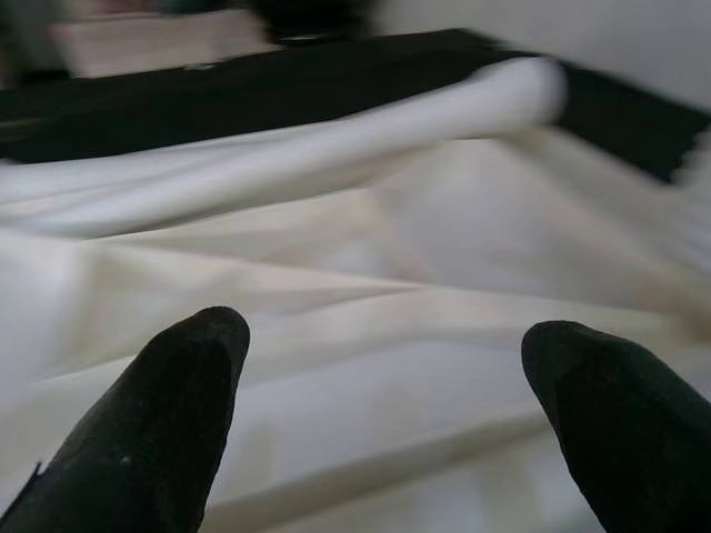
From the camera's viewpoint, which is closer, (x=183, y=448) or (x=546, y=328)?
(x=183, y=448)

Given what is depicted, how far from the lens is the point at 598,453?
0.254 feet

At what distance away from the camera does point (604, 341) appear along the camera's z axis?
7.8cm

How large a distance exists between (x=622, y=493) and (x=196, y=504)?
69mm

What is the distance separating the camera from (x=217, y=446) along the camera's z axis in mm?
84

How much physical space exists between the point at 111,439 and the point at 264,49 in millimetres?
1091

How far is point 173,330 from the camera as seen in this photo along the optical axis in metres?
0.083

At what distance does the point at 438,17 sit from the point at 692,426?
88.7 cm

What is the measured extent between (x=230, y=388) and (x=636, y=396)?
0.072 m

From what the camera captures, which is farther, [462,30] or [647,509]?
[462,30]

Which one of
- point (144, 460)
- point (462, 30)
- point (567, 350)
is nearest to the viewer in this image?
point (144, 460)

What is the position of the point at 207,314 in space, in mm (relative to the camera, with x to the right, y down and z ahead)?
(-31, 10, 93)

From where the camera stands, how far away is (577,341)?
8.3 cm

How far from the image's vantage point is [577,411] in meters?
0.083

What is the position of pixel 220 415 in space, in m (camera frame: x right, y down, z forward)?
(-0.026, 0.028, 0.085)

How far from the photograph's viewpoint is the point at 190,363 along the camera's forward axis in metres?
0.074

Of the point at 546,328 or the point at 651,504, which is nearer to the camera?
the point at 651,504

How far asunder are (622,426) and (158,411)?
7.0cm

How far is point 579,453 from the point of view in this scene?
0.270ft

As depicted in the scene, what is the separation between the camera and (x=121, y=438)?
0.194 feet

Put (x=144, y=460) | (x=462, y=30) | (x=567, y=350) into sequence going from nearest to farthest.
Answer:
(x=144, y=460) → (x=567, y=350) → (x=462, y=30)

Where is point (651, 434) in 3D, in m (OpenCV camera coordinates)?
(0.042, 0.024, 0.065)

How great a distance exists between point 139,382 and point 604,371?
0.074 metres
